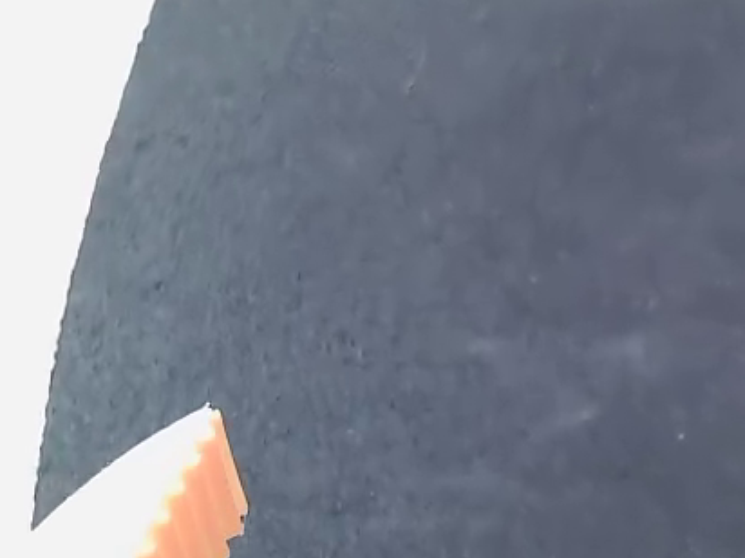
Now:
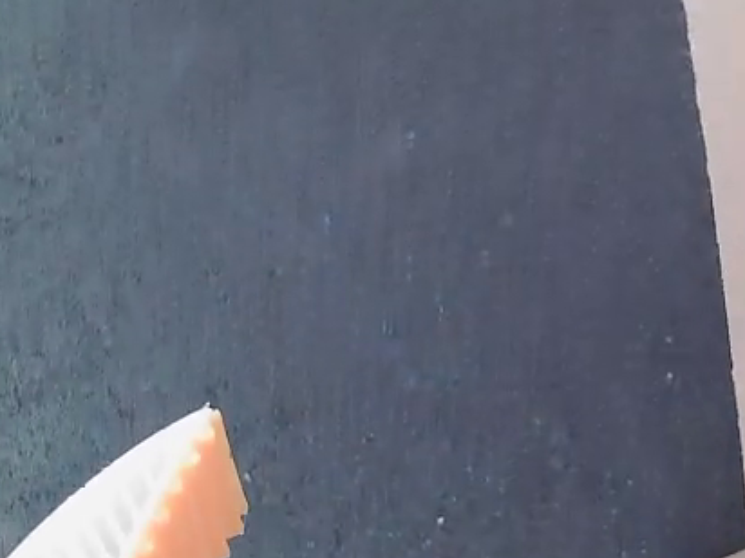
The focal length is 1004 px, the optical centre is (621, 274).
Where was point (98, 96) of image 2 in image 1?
[724, 121]
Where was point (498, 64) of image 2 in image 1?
out of view
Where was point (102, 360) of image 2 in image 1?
[718, 307]
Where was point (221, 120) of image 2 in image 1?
out of view
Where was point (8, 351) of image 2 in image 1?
[625, 278]
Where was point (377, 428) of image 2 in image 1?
out of view
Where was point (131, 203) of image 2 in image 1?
out of view
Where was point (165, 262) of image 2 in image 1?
out of view
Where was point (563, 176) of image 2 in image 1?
out of view
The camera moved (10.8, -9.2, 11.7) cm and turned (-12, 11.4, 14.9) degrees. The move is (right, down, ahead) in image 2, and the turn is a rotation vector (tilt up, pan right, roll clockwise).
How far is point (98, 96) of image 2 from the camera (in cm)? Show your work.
Same point in image 1: (724, 121)
Lens distortion: too large to triangulate
Depth ≈ 28.8 cm
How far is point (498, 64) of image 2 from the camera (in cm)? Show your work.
Same point in image 1: out of view, so can't triangulate
Depth ≈ 30.9 cm
